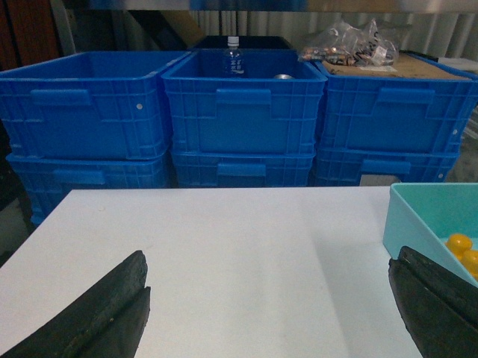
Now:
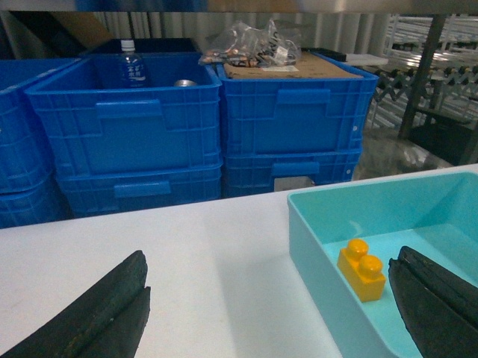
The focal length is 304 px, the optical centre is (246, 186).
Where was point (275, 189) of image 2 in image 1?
[361, 185]
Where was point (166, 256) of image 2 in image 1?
[266, 229]
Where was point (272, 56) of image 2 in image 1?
[371, 55]
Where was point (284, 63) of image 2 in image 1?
[382, 63]
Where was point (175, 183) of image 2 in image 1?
[270, 167]
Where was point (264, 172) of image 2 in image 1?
[352, 167]
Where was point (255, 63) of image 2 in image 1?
[352, 61]
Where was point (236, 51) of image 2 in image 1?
[334, 50]
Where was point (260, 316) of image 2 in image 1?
[357, 290]
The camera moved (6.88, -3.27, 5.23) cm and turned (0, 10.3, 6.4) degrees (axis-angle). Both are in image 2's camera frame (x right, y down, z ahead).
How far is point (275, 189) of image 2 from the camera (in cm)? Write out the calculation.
Match in image 1: (361, 185)
Lens distortion: small
With the camera's turn undone = (361, 185) rotated by (0, -10.3, -6.4) degrees = (301, 176)
Parallax in x = 301 - 275 = 26 px
Pixels from centre = 301 - 246 = 55 px
Depth = (focal length * move right - pixels from centre * move ahead) / parallax = (304 * 6.88 - 55 * 5.23) / 26 = (2091.52 - 287.65) / 26 = 1803.87 / 26 = 69.4 cm
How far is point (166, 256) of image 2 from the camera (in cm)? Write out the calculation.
Match in image 1: (266, 229)
Lens distortion: small
With the camera's turn undone = (266, 229) rotated by (0, -10.3, -6.4) degrees = (216, 230)
Parallax in x = 216 - 166 = 50 px
Pixels from centre = 216 - 246 = -30 px
Depth = (focal length * move right - pixels from centre * move ahead) / parallax = (304 * 6.88 - (-30) * 5.23) / 50 = (2091.52 - (-156.9)) / 50 = 2248.42 / 50 = 45.0 cm
